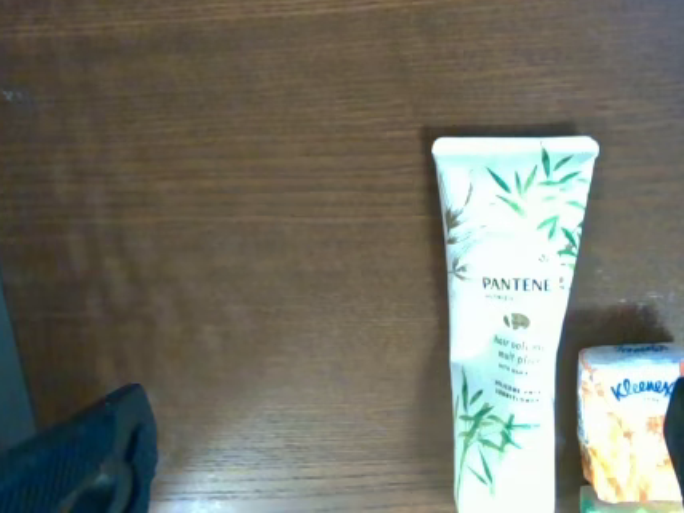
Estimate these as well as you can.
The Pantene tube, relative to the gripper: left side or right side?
right
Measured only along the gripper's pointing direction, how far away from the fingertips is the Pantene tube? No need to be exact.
15cm
